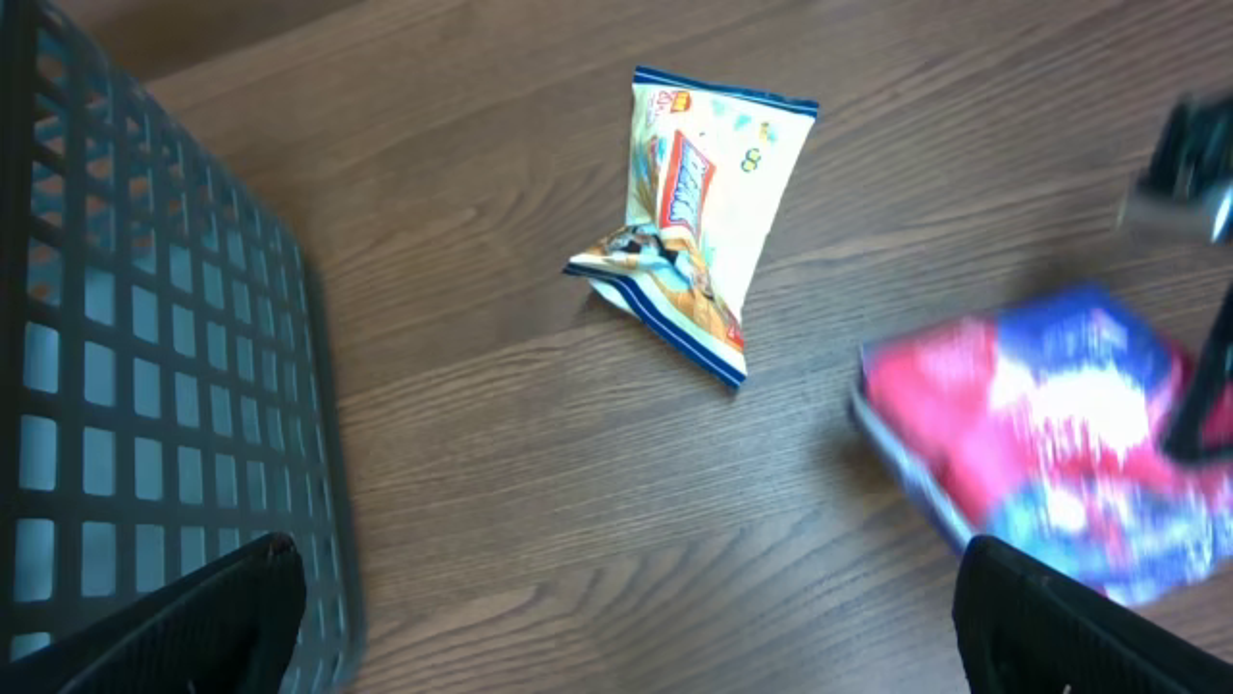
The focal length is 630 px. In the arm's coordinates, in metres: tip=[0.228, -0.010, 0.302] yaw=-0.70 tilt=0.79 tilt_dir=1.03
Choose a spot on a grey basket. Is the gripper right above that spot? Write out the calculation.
Grey basket: pixel (168, 421)
Going straight down, the gripper lands at: (697, 558)
Gap right in the image ≈ -0.224 m
Gap up in the image ≈ 0.057 m
Image right, in the arm's axes = (cos(yaw), sin(yaw)) = (cos(-0.70), sin(-0.70)) = (0.765, -0.644)
Image up, in the arm's axes = (-sin(yaw), cos(yaw)) = (0.644, 0.765)
Move = gap right · image right + gap up · image up = -0.224 · (0.765, -0.644) + 0.057 · (0.644, 0.765) = (-0.135, 0.188) m
New position = tip + move = (0.228, -0.010) + (-0.135, 0.188) = (0.093, 0.178) m
Length of the move = √((-0.135)² + 0.188²) = 0.231 m
Lined up (within 0.02 m)? 0.231 ≥ 0.02, so no
